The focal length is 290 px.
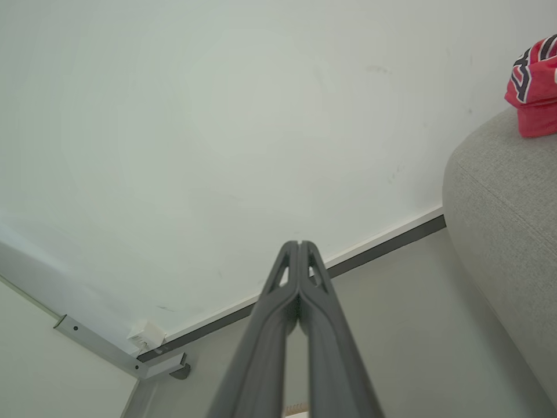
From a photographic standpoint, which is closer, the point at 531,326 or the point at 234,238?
the point at 531,326

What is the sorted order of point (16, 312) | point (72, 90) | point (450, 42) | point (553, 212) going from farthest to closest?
point (16, 312)
point (72, 90)
point (450, 42)
point (553, 212)

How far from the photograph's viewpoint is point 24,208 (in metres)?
0.807

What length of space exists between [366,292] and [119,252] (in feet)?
2.337

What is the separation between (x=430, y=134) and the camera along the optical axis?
2.004 ft

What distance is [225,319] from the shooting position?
0.958m

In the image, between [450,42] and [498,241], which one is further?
[450,42]

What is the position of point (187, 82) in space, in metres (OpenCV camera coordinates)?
(-0.184, -0.254, 0.611)

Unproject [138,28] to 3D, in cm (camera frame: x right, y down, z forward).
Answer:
(-26.2, -33.8, 57.1)

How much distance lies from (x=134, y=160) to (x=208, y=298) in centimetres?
46.9

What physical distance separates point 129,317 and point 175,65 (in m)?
0.843

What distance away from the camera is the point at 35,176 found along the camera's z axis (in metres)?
0.753

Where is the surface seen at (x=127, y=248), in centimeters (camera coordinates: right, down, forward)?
(-43.3, 11.4, 84.5)

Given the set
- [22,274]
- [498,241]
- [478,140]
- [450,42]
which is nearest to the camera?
[498,241]

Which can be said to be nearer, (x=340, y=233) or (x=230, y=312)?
(x=340, y=233)

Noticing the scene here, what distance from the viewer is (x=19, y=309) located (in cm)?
76.7

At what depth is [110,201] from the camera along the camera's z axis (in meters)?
0.771

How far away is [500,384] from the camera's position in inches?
15.56

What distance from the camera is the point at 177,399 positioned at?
841 mm

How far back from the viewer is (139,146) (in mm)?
689

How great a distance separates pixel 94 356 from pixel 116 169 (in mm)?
567

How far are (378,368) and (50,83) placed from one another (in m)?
0.901

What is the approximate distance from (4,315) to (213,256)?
53.8 centimetres
